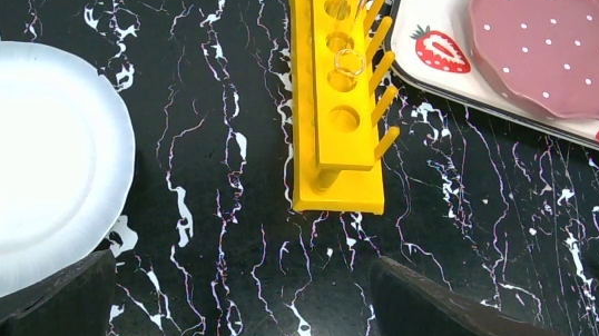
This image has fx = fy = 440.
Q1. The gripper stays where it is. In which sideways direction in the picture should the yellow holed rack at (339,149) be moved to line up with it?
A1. left

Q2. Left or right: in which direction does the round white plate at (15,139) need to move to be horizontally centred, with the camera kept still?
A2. right

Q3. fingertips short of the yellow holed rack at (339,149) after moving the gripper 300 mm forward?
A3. No.

